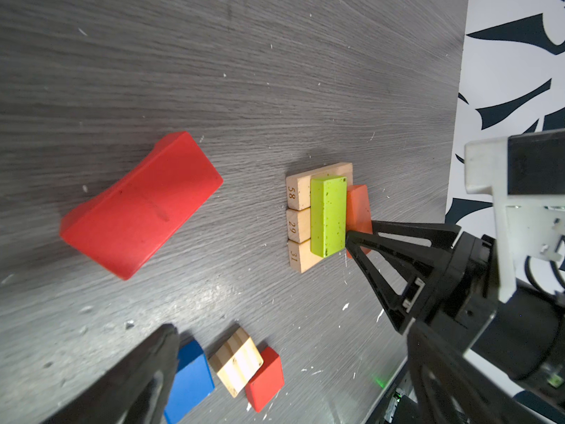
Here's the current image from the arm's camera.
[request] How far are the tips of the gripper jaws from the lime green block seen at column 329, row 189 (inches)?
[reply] 4.5 inches
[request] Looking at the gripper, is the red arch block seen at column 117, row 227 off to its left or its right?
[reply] left
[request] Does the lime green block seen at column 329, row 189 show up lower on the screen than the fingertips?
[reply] no
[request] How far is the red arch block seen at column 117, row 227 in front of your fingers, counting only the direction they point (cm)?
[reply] 2.0 centimeters
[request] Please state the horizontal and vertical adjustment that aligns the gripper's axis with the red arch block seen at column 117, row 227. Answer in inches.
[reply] 2.7 inches to the left / 1.4 inches up
